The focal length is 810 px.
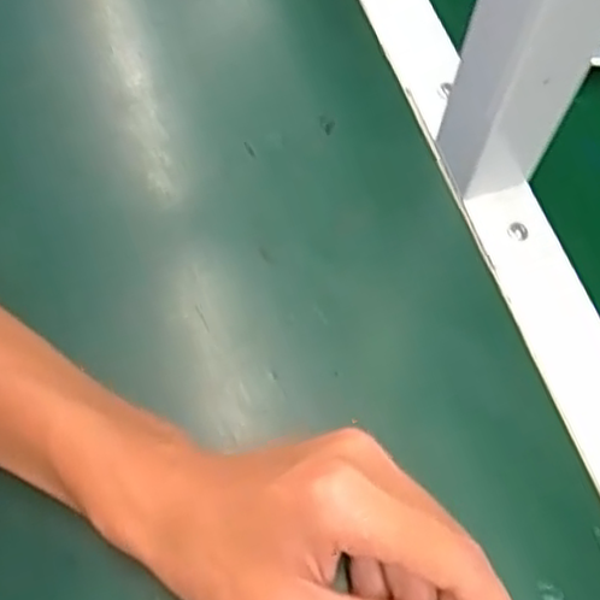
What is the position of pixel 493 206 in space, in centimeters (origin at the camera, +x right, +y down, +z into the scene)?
(10.2, -5.0, 42.0)

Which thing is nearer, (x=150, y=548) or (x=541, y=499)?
(x=150, y=548)

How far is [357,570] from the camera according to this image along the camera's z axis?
0.326 meters

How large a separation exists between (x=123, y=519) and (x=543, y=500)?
184 mm

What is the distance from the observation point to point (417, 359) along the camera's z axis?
0.414 metres

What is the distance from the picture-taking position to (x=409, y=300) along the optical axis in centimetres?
42.0

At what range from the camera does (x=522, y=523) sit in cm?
37.2

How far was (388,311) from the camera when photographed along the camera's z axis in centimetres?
42.0

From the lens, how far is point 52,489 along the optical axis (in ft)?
1.090

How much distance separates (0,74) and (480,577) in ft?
1.161

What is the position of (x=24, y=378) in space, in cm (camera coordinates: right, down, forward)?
(-11.0, 3.0, 33.4)

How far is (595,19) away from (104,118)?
26.3cm

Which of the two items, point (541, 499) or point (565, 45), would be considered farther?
point (541, 499)

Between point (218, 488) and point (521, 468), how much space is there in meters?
0.151

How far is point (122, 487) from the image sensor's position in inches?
12.58

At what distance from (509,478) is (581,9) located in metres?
0.212

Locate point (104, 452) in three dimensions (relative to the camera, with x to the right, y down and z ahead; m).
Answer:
(-0.075, 0.057, 0.325)

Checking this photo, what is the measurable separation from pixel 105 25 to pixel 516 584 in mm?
365

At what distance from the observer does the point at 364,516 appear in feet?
0.917

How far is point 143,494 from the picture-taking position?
316 millimetres
